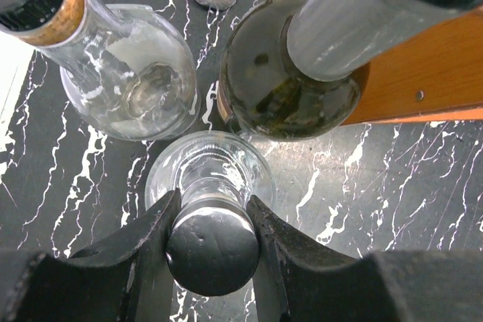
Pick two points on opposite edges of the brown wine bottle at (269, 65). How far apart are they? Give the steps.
True span ≈ 6.5 cm
Endpoints: (235, 31), (331, 128)
Apparent span = √((331 - 235)² + (128 - 31)²) = 136 px
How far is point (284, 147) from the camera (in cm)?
33.1
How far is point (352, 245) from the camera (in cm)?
34.0
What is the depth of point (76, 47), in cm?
10.7
